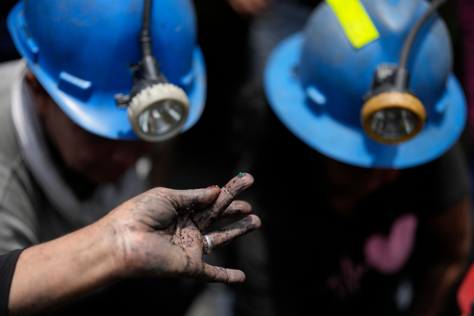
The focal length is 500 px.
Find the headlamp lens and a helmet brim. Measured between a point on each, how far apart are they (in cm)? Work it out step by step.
Headlamp lens: at (393, 123), depth ≈ 54.5 cm
Helmet brim: at (351, 136), depth ≈ 61.8 cm
Gap across the image ≈ 3.1 cm
Depth gap = 61.8 - 54.5 = 7.3 cm
Distance = √(gap across the image² + depth gap²) = √(3.1² + 7.3²) = 7.9 cm
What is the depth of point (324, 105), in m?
0.63
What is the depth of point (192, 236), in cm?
44.6
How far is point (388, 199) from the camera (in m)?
0.71
